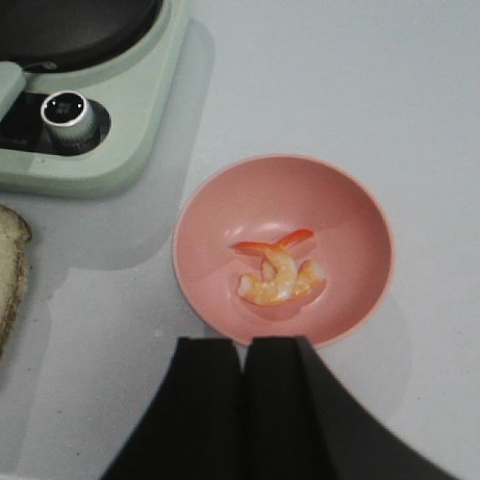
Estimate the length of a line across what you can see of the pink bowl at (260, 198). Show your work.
Actual span ≈ 13.3 cm
Opposite edges: (173, 247), (391, 253)
Span in pixels = √((391 − 173)² + (253 − 247)²) = 218 px
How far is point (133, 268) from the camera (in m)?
0.375
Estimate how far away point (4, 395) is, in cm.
33.9
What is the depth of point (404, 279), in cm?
36.2
